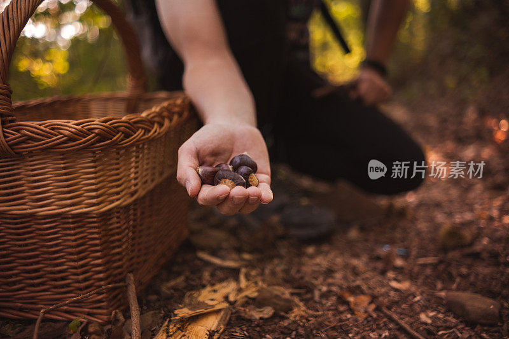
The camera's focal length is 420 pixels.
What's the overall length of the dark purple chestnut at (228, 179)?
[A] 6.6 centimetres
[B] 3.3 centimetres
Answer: B
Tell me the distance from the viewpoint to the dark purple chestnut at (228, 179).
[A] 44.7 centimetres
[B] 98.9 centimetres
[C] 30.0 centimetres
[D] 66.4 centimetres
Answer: A
